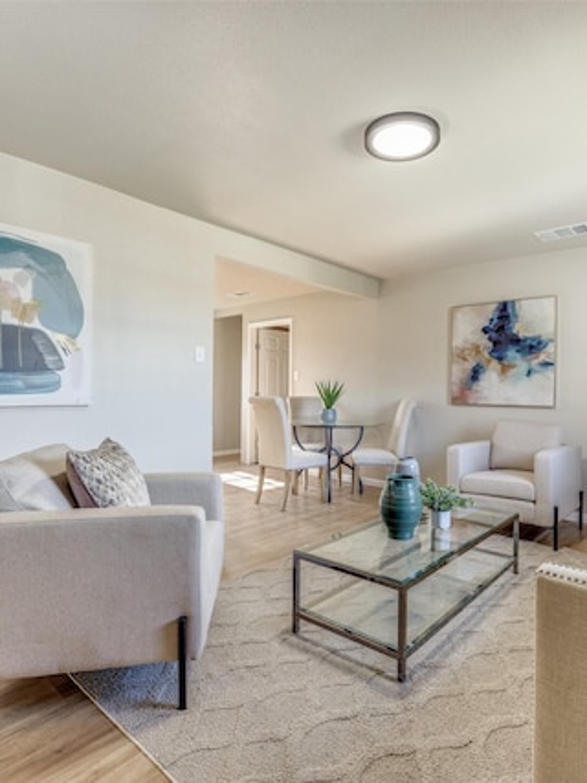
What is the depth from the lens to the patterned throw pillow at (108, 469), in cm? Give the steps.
Edge pixels: (66, 473), (143, 474)
True size parallel to the image plane ~ 28.2 cm
Size in the image = sqrt((143 - 66)**2 + (474 - 473)**2) = 77 px
Focal length ~ 470 px
Depth = focal length * true size / size in the image = 470 * 28.2 / 77 = 172.1 cm
